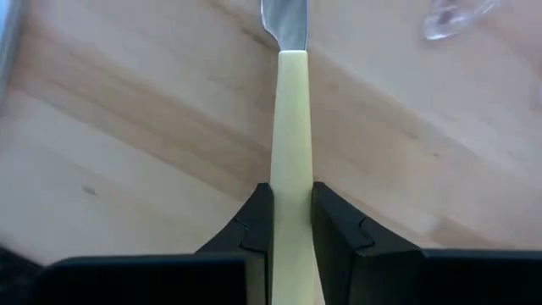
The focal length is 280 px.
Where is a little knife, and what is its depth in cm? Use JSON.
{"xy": [290, 110], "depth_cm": 9.3}
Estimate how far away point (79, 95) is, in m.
0.11
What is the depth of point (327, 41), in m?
0.11
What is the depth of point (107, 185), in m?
0.12
